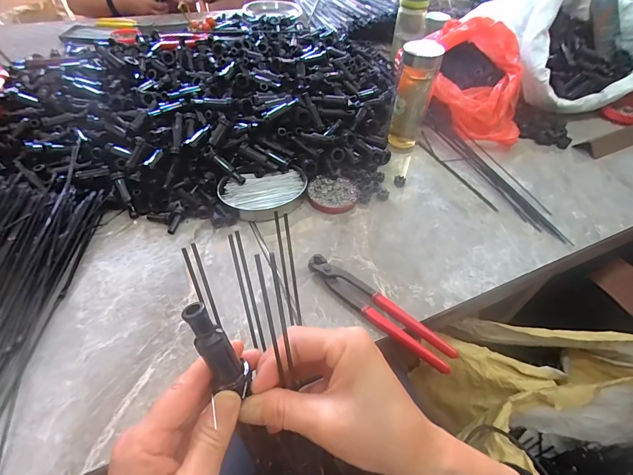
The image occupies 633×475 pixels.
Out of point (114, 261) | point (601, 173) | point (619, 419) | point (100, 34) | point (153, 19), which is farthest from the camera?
point (153, 19)

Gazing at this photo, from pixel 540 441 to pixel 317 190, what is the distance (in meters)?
0.56

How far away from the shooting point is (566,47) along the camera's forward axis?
0.76 meters

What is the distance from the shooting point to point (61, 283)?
41.2 cm

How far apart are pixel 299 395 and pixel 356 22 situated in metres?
1.00

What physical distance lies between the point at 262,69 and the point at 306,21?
0.56 metres

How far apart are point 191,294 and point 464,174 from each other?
491mm

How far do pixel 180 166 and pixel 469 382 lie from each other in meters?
0.56

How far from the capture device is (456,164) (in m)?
0.63

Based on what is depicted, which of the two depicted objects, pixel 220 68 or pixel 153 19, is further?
pixel 153 19

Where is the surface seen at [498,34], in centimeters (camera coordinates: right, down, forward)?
(39.8, -44.4, 76.9)

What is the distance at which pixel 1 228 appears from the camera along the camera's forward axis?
402 millimetres

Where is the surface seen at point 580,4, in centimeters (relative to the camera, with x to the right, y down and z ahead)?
(58.2, -51.3, 77.5)

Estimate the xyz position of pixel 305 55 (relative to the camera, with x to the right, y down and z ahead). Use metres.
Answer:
(-0.021, -0.346, 0.668)

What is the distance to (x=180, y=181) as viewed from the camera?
1.729ft

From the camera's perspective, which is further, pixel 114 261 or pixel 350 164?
pixel 350 164

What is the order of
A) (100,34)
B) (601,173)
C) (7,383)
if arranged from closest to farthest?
1. (7,383)
2. (601,173)
3. (100,34)

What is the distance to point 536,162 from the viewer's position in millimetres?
656

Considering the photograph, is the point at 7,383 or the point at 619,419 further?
the point at 619,419

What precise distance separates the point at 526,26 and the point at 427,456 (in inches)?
34.36

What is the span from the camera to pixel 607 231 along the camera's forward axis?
1.728 ft

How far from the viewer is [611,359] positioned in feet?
1.83

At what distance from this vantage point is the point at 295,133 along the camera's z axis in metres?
0.58
